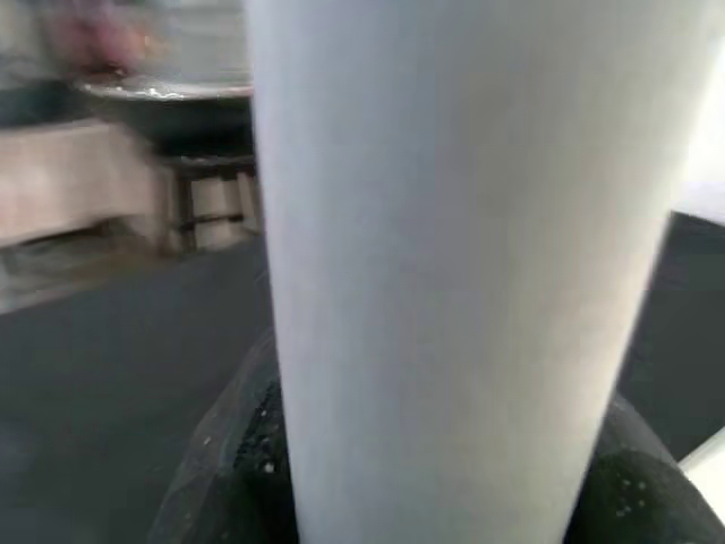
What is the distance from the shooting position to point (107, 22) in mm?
860

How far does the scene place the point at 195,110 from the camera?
0.790 metres

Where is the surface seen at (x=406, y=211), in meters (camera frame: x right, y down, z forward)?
(0.004, -0.005, 0.046)

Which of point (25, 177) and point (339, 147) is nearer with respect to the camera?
point (339, 147)

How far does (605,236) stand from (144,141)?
2.973 feet

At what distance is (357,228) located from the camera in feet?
0.157

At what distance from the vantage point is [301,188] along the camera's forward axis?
50mm

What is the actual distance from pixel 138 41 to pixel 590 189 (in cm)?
97.6

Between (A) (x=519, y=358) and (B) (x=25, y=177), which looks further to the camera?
(B) (x=25, y=177)

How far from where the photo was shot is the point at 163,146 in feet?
2.721

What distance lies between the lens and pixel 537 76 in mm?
40

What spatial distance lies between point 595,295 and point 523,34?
0.095 feet

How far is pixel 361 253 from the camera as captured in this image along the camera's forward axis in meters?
0.049

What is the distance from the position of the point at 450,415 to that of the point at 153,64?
930 millimetres

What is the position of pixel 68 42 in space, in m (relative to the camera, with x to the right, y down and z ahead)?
(-0.586, -0.447, 0.911)

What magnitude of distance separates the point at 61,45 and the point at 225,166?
43.2cm

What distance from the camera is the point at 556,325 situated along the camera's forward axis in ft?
0.167

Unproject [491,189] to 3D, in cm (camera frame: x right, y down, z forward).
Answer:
(1.2, -0.7, 4.4)

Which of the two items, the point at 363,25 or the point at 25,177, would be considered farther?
the point at 25,177

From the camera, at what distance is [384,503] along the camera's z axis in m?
0.055

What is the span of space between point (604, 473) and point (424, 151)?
0.049 meters
